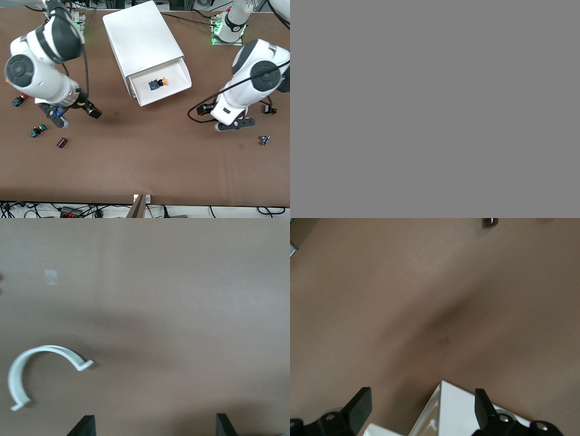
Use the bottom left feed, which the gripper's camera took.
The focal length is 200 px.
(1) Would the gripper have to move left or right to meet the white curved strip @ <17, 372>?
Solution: left
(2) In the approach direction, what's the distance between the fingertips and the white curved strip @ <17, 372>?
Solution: roughly 26.2 centimetres
